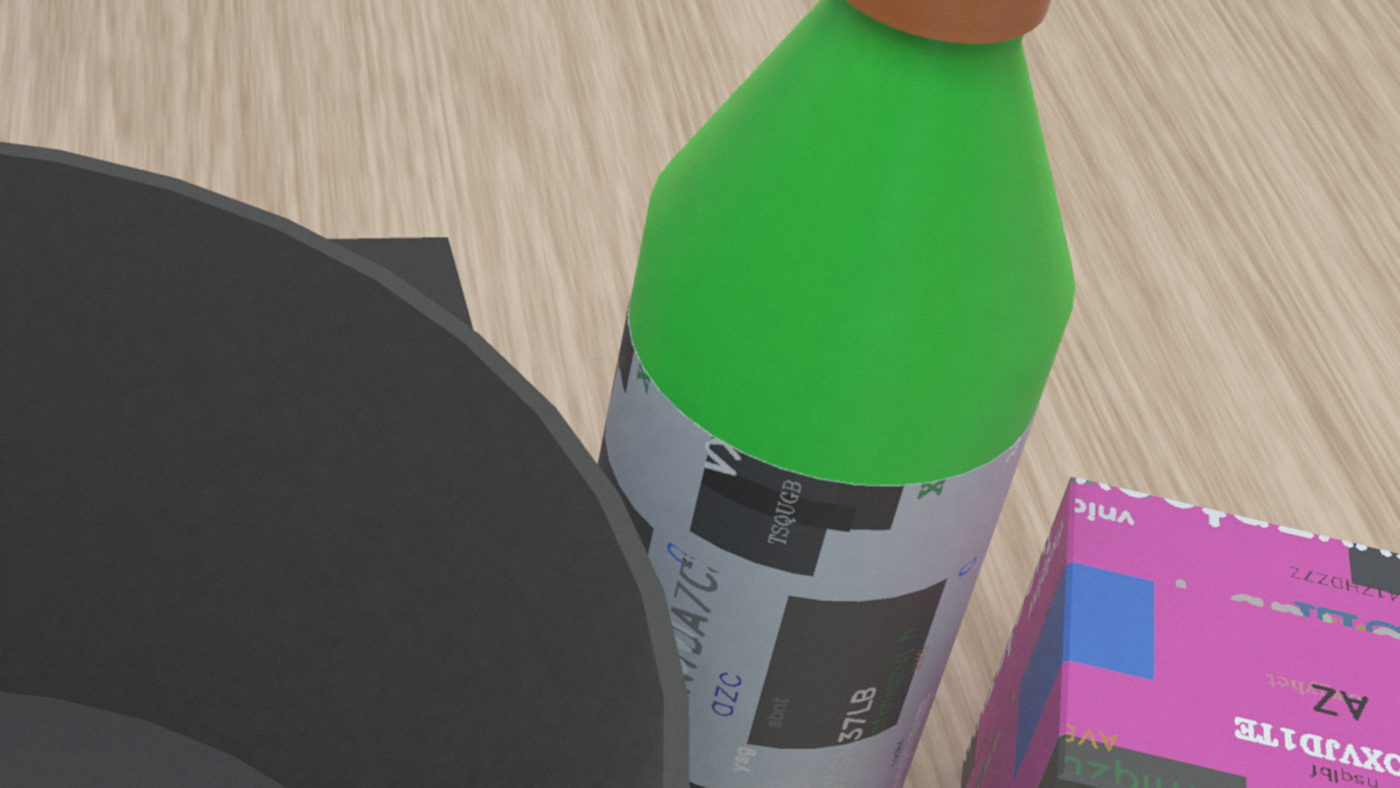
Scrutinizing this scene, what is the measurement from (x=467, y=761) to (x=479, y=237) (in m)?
0.197

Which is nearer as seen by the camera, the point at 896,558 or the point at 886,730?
the point at 896,558

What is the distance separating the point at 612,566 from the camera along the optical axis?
0.285 metres

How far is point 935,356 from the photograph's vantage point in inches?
11.67

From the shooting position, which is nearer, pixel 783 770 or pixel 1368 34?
pixel 783 770

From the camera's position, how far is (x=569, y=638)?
303mm

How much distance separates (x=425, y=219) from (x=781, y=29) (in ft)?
0.449

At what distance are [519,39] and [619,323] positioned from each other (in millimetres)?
114

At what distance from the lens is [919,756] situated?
0.420m

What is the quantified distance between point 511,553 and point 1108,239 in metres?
0.283

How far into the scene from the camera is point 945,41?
0.928 ft

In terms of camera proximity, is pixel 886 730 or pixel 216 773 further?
pixel 216 773

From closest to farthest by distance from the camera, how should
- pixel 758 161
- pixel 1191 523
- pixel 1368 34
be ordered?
pixel 758 161, pixel 1191 523, pixel 1368 34

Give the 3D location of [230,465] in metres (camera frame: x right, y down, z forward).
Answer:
(-0.072, 0.011, 0.348)

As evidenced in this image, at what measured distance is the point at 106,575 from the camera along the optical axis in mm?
370

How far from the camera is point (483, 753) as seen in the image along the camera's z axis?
336 millimetres

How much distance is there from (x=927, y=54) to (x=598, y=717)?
9.5 cm

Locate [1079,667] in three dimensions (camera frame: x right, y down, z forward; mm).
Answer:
(57, 41, 339)

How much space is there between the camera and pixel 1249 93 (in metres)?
0.626

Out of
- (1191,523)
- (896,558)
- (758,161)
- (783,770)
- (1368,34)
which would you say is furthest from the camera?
(1368,34)

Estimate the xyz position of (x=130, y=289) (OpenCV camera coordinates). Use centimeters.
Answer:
(-8.4, -1.5, 33.3)

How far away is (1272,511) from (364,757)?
220 millimetres

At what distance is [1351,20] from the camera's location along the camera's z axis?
66.8 centimetres
